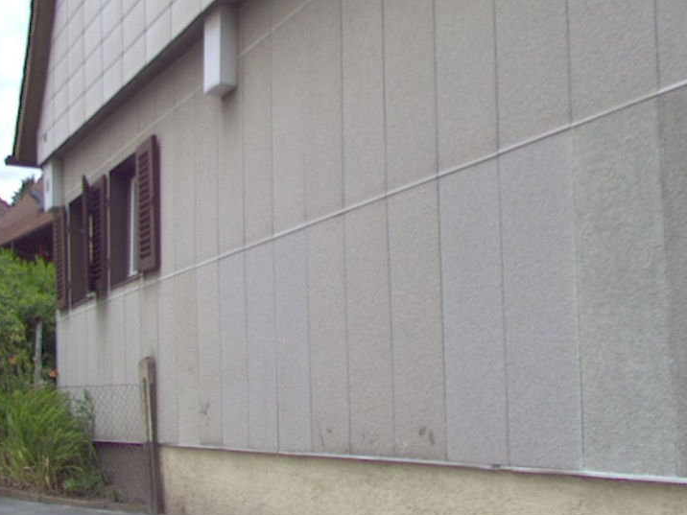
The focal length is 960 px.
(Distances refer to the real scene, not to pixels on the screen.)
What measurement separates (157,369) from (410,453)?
11.4 feet

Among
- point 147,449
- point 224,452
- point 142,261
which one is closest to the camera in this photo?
point 224,452

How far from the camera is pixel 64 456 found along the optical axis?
8321mm

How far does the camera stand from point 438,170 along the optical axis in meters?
4.30

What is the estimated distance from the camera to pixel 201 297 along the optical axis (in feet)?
21.9

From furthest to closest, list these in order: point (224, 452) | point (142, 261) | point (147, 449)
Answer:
point (142, 261) > point (147, 449) > point (224, 452)

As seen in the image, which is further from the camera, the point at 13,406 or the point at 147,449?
the point at 13,406

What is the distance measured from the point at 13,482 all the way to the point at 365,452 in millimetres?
4746

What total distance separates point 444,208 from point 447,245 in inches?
6.2

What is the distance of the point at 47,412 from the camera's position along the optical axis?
30.7ft

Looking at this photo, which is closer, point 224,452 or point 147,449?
point 224,452

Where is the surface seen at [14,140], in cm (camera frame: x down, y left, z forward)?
(-123, 359, 1039)

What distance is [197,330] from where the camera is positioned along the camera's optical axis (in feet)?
22.0

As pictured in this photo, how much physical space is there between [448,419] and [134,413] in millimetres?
4402

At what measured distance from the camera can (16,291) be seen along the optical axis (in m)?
13.5

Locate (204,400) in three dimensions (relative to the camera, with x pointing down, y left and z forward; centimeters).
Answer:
(95, 96, 649)

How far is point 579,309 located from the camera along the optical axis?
351 centimetres

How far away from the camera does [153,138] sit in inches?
302

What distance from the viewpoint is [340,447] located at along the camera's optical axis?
16.0ft

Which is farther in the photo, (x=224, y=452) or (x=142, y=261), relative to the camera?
(x=142, y=261)

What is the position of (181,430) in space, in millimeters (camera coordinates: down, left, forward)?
(1232, 1193, 6913)

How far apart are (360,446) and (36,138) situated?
692 centimetres

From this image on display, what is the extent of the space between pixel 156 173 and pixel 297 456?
3.02 m
